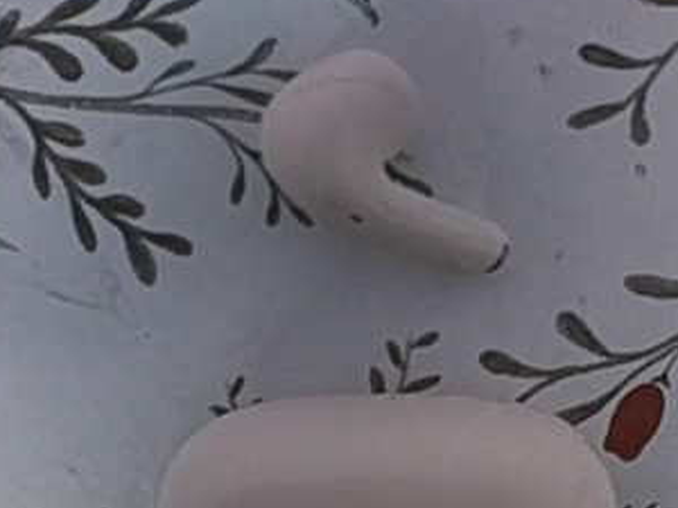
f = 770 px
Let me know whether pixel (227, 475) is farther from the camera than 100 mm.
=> no
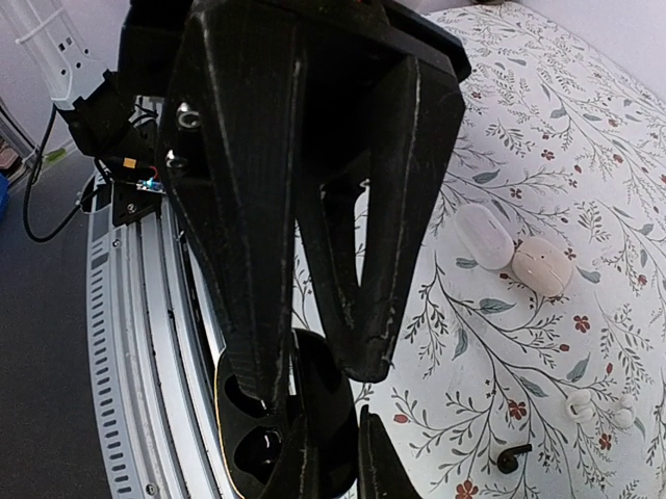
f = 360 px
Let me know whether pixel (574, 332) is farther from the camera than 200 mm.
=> yes
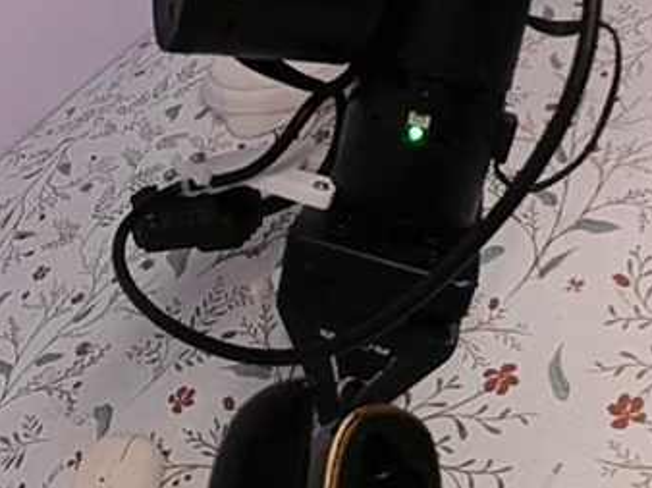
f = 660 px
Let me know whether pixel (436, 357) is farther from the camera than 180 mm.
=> yes
